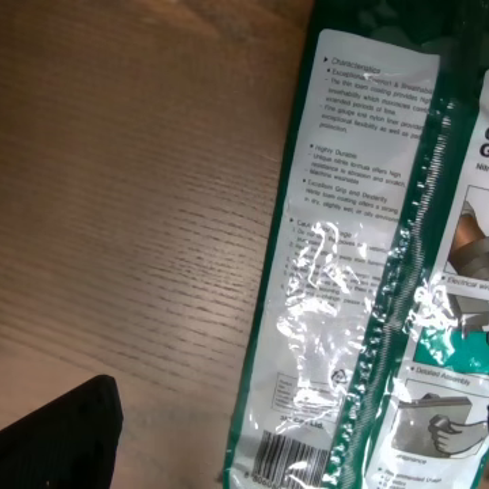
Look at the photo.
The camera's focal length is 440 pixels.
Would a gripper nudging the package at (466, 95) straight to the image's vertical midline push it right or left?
left

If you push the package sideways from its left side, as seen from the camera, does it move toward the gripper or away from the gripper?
away from the gripper

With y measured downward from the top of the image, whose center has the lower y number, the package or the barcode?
the package

